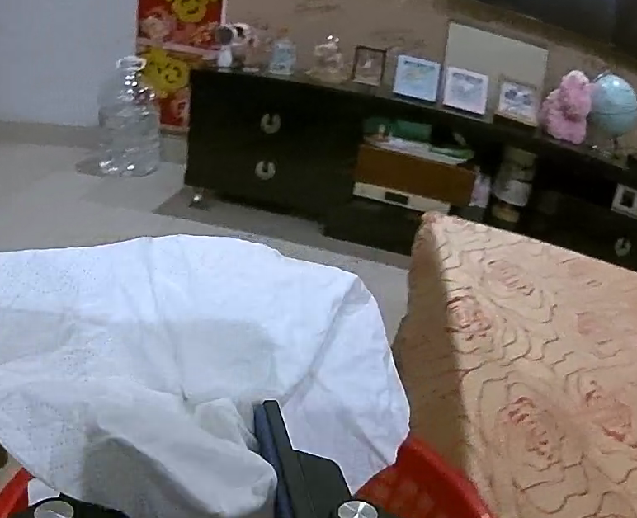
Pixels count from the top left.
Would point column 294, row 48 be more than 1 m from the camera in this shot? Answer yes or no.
yes

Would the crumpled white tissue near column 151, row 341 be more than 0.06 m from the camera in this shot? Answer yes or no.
yes

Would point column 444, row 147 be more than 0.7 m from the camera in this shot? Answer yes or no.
yes

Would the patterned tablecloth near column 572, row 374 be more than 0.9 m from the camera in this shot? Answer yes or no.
no

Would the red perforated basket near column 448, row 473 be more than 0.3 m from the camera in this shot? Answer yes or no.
no

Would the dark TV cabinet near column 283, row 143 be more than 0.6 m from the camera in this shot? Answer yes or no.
yes

